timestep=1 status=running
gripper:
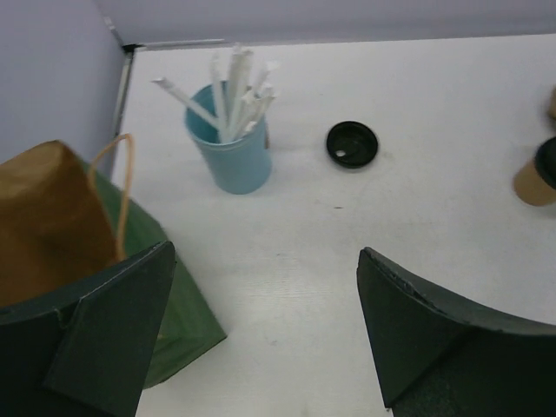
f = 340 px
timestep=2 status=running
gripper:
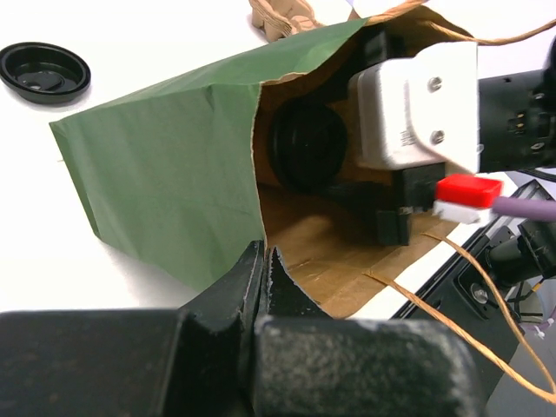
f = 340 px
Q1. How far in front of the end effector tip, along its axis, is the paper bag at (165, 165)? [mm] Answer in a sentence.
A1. The axial distance from the jaws to the paper bag at (165, 165) is 43 mm.

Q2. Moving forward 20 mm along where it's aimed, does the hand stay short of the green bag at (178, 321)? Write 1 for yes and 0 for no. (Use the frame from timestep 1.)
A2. 1

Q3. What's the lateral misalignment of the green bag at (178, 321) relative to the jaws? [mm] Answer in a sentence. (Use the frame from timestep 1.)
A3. The side offset from the fingertips to the green bag at (178, 321) works out to 88 mm left.

